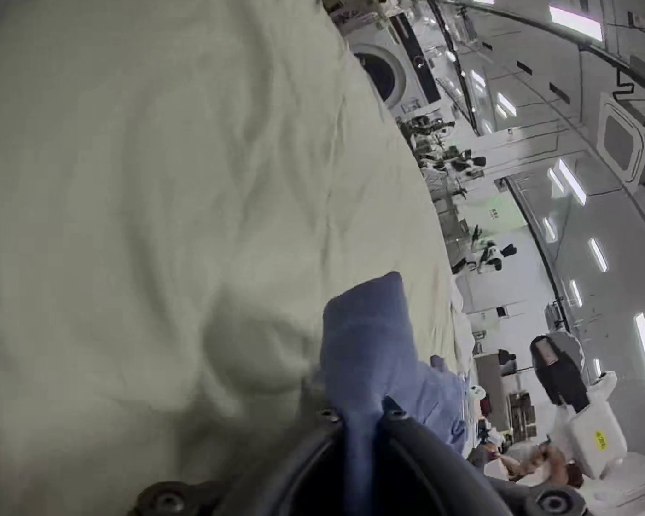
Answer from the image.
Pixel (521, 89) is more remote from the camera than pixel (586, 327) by seventy-four centimetres.
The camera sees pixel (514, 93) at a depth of five hundred forty-nine centimetres.
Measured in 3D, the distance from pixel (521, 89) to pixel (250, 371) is nine hundred forty-one centimetres.
